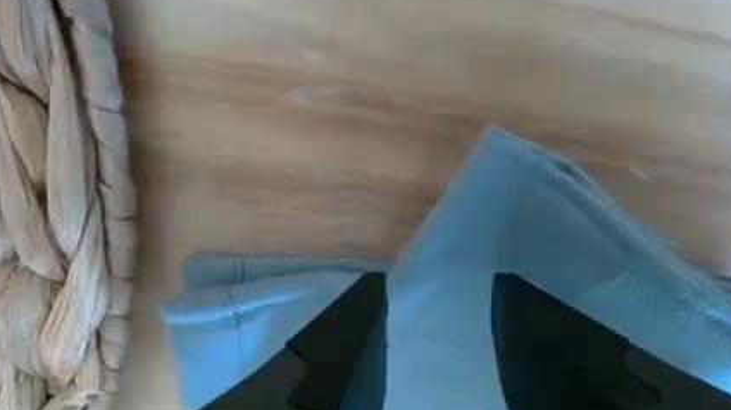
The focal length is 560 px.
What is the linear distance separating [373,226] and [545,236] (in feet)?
0.119

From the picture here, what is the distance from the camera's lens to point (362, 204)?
120 millimetres

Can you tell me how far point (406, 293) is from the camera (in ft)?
0.402

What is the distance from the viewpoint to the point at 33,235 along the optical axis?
11.4 centimetres

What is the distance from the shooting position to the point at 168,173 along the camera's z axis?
12.1 cm

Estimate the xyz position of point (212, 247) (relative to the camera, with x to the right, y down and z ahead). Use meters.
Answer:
(-0.034, 0.010, 0.128)

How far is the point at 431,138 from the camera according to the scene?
0.370 ft

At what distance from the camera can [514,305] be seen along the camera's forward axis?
90 millimetres

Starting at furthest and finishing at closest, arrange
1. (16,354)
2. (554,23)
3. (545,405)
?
1. (16,354)
2. (554,23)
3. (545,405)

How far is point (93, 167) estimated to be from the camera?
111 millimetres

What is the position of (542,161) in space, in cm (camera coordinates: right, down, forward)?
(3.5, -0.9, 10.8)

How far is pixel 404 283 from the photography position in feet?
0.400

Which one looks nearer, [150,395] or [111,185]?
[111,185]

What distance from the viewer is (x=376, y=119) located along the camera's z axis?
4.41 inches

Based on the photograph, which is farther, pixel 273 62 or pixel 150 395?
pixel 150 395

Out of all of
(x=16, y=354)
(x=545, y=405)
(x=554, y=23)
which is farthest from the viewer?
(x=16, y=354)

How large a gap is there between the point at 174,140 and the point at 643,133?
0.095 meters

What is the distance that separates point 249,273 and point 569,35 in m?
0.083

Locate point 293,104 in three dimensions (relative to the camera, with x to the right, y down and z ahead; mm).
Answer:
(-14, -20, 112)

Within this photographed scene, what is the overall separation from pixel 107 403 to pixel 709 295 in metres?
0.138

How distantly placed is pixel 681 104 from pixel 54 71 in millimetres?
117

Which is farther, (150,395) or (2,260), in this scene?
(150,395)

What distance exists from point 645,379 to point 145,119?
0.101 m
